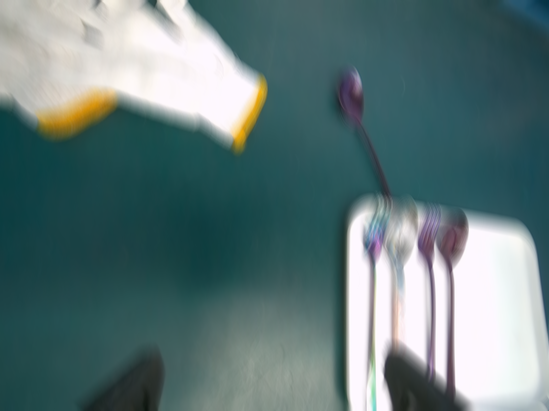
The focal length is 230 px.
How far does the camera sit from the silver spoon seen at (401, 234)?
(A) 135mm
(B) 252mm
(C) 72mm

B

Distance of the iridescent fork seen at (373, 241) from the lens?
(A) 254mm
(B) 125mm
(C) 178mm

A

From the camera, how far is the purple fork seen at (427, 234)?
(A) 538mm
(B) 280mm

B

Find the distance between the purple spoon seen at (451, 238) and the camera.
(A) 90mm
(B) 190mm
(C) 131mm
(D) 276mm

D

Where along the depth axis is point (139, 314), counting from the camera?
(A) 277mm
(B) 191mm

B

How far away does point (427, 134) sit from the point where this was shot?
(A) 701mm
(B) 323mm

B

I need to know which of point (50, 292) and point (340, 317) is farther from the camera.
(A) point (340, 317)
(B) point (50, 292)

A

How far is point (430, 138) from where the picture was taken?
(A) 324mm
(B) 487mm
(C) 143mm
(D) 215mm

A

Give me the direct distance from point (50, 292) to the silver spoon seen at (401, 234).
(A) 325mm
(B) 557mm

A

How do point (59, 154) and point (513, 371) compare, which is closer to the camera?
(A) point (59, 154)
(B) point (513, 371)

A

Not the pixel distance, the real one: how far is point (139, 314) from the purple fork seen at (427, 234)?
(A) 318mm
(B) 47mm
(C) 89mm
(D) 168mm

A

